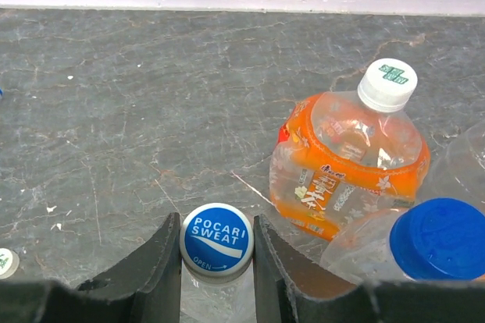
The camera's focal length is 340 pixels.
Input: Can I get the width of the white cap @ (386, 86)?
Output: 2.9 centimetres
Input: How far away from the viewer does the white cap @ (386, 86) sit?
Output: 19.5 centimetres
